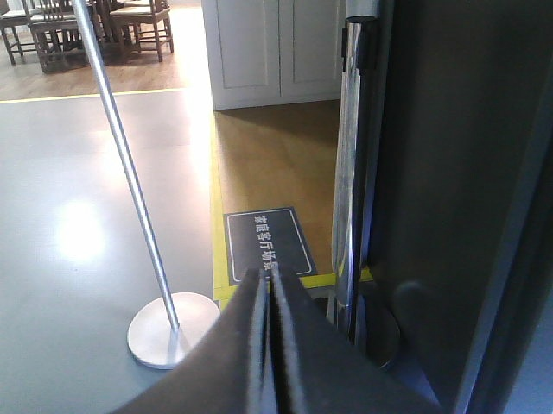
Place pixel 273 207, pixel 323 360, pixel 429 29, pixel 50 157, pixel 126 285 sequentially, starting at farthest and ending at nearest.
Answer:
pixel 50 157, pixel 273 207, pixel 126 285, pixel 429 29, pixel 323 360

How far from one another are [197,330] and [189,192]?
2.984 feet

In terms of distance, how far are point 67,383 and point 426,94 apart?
1138 mm

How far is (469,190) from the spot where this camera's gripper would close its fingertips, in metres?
0.719

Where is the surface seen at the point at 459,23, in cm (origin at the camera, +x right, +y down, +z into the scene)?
(33.6, -28.5, 74.9)

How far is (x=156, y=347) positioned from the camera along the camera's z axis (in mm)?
1186

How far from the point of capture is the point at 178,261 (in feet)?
5.200

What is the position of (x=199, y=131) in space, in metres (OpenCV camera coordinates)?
(-0.424, -0.353, 2.695)

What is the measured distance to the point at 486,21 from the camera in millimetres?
678

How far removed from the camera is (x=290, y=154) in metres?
2.355

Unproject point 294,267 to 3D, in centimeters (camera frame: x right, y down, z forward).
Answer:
(10.1, 29.3, 154.3)

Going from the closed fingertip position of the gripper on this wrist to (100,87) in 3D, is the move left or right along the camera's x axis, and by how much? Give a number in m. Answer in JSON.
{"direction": "left", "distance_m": 0.351}

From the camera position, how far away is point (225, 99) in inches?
119.77

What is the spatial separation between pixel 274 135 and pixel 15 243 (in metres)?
1.461

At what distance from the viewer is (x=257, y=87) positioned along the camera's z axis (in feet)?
9.946

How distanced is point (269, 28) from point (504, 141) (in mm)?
2439

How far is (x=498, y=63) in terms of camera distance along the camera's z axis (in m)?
0.658

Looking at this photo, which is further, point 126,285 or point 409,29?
point 126,285

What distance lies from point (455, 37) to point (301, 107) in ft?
7.408

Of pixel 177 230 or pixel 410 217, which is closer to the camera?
pixel 410 217

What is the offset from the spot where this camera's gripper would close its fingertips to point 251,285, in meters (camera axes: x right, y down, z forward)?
(-0.004, -0.005, -0.013)

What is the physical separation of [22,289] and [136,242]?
409mm

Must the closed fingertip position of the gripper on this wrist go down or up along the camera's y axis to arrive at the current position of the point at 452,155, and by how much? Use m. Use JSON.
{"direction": "up", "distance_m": 0.089}

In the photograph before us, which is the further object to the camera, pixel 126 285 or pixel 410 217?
pixel 126 285

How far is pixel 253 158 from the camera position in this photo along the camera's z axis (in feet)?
7.653

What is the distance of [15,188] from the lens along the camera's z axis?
211.3 centimetres

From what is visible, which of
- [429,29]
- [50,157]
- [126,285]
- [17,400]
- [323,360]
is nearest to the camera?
[323,360]
